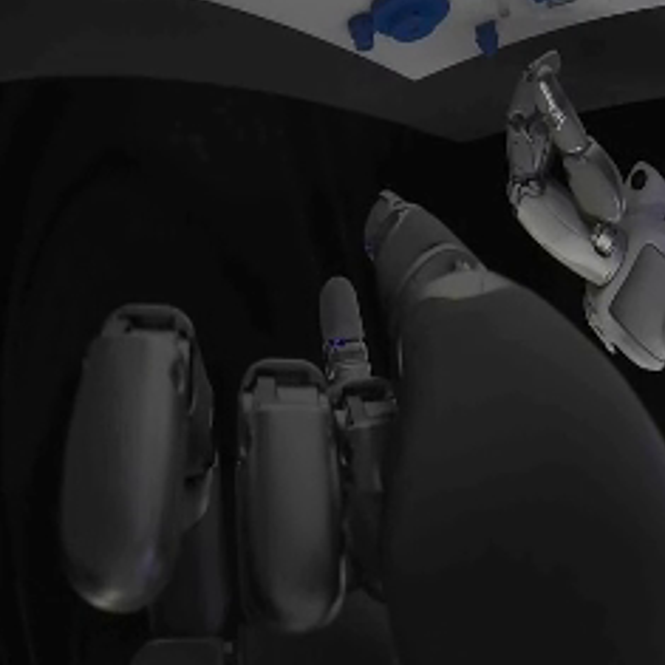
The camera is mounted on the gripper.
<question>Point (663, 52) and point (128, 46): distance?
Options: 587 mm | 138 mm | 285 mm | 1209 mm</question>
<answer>587 mm</answer>
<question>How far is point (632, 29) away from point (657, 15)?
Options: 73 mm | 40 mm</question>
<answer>40 mm</answer>
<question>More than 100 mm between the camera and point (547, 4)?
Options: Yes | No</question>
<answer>Yes</answer>
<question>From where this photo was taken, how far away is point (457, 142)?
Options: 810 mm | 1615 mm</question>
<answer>810 mm</answer>
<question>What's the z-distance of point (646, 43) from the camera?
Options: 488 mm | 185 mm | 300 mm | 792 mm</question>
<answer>300 mm</answer>
